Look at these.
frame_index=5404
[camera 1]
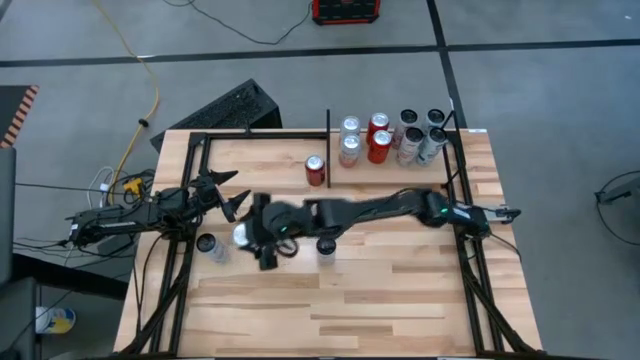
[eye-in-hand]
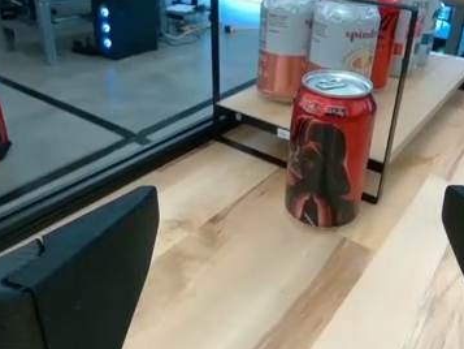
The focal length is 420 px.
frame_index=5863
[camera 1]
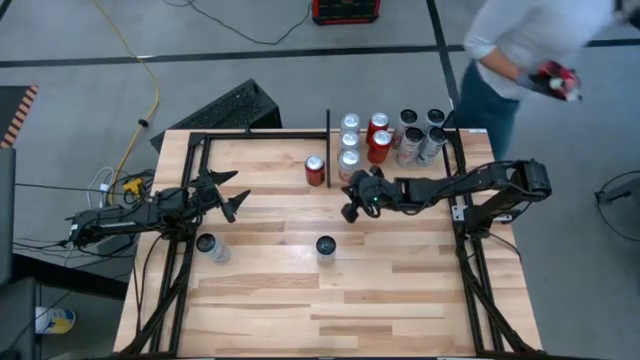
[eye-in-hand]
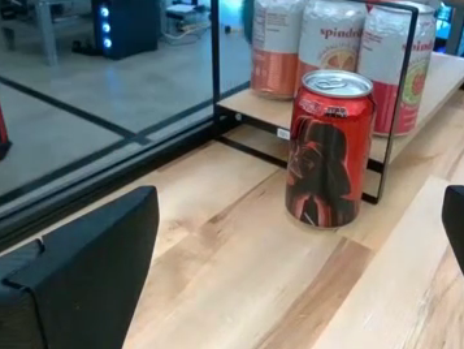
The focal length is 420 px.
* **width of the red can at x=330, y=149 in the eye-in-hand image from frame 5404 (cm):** 6.2
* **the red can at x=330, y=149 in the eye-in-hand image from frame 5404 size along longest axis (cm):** 12.7
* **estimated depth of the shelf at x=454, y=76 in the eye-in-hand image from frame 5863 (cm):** 59.9
